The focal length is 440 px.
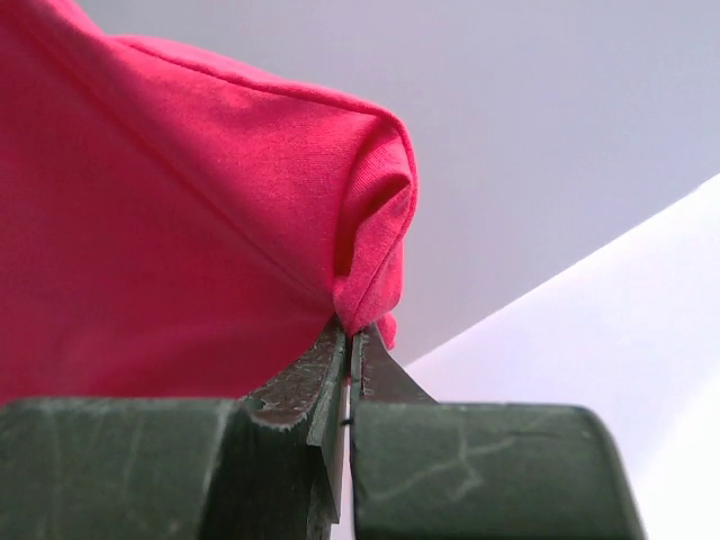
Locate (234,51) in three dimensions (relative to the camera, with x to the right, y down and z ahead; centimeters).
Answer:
(-23.1, -37.2, 75.5)

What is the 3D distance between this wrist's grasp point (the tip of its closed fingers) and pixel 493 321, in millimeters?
721

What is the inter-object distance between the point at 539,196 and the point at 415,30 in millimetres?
333

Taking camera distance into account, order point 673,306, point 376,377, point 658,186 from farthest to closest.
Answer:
point 658,186
point 673,306
point 376,377

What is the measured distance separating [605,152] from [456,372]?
1.444 ft

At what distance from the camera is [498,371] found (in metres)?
0.718

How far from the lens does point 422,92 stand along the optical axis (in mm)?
718

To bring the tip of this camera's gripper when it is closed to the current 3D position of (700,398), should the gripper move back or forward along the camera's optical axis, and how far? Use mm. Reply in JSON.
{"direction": "forward", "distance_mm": 348}

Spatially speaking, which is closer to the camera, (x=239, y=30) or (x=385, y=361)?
(x=385, y=361)

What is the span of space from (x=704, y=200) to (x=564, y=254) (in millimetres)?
217

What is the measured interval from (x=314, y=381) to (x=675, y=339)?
62.2 cm

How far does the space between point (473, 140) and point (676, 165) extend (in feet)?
1.029

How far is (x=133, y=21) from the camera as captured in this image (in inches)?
30.39

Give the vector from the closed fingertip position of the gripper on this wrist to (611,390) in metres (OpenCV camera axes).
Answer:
(0.319, 0.141, 0.419)

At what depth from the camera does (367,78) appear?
0.727 meters

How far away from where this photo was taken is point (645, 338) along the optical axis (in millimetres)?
584

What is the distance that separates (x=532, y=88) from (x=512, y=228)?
0.230 meters

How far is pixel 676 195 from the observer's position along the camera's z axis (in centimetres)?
69.4

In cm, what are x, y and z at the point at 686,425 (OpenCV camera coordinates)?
(35.2, 17.5, 48.4)

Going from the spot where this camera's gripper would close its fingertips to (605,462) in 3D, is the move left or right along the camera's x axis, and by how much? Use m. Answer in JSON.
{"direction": "right", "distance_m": 0.022}

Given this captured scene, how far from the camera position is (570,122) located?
0.686 meters

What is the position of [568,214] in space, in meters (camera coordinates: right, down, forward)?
(0.337, -0.090, 0.743)

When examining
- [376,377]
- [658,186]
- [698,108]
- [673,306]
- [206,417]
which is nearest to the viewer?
[206,417]

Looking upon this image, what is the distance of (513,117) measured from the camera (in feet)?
2.304

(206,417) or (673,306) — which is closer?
(206,417)

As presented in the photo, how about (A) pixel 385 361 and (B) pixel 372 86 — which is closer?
(A) pixel 385 361

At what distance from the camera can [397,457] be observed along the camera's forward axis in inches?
1.24
